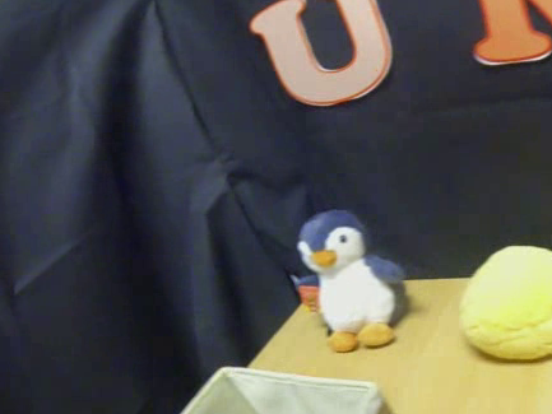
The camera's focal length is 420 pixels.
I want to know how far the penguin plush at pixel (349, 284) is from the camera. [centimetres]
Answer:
58.3 cm.
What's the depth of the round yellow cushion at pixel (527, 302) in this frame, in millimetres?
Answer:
377 mm.
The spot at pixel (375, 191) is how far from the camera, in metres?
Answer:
0.833 m.
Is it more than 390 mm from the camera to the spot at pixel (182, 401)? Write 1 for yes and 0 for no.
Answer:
1
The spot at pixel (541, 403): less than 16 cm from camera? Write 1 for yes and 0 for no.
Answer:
0
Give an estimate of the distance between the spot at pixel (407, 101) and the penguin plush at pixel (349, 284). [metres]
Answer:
0.379 m.
